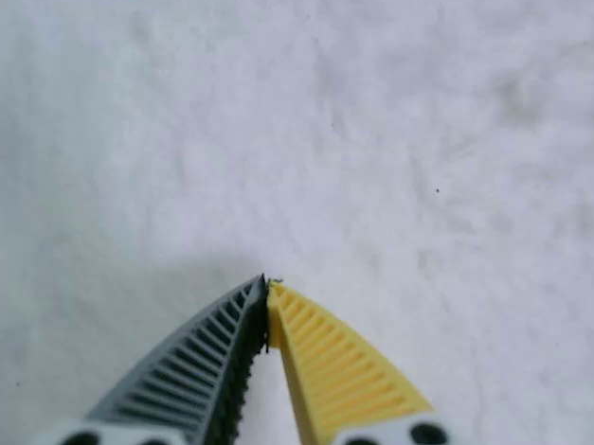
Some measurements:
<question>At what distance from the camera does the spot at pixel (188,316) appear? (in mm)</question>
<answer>142 mm</answer>
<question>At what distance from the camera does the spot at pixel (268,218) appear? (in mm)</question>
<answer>146 mm</answer>
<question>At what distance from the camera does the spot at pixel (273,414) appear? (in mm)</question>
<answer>136 mm</answer>
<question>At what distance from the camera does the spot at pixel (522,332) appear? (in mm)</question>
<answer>138 mm</answer>
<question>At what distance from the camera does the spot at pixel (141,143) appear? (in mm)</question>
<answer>152 mm</answer>
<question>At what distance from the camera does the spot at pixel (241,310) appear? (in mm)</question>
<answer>110 mm</answer>
